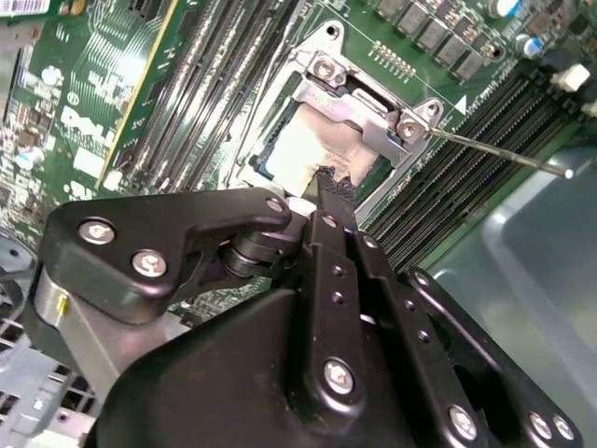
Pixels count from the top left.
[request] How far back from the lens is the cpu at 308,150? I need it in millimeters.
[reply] About 170 mm
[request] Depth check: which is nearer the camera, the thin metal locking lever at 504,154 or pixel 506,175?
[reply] The thin metal locking lever at 504,154
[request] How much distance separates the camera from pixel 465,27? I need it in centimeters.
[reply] About 14.7 cm
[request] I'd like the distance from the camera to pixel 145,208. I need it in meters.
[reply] About 0.084 m
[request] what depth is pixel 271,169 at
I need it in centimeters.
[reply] About 17.6 cm
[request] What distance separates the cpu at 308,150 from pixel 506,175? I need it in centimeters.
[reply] About 9.7 cm
